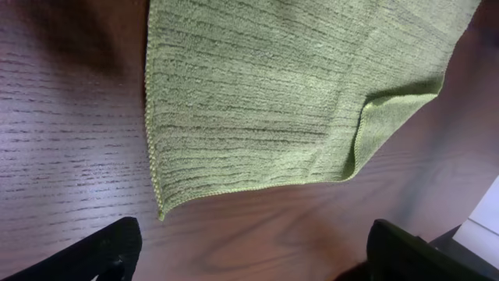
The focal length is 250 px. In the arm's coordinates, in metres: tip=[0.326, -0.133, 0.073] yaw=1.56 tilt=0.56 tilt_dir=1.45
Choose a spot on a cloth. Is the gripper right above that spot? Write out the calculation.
Cloth: at (288, 80)
Spot straight below the gripper: (179, 137)
Error right in the picture ~ 0.082 m
Error up in the picture ~ 0.025 m
Picture right, in the arm's axes = (cos(yaw), sin(yaw)) = (cos(1.56), sin(1.56)) = (0.011, 1.000)
Picture up, in the arm's axes = (-sin(yaw), cos(yaw)) = (-1.000, 0.011)
Move = error right * picture right + error up * picture up = 0.082 * (0.011, 1.000) + 0.025 * (-1.000, 0.011) = (-0.024, 0.082) m
Goal = tip + move = (0.326, -0.133) + (-0.024, 0.082) = (0.302, -0.051) m
Length of the move = sqrt((-0.024)**2 + 0.082**2) = 0.085 m
Lined up (within 0.02 m)? 0.085 >= 0.02, so no
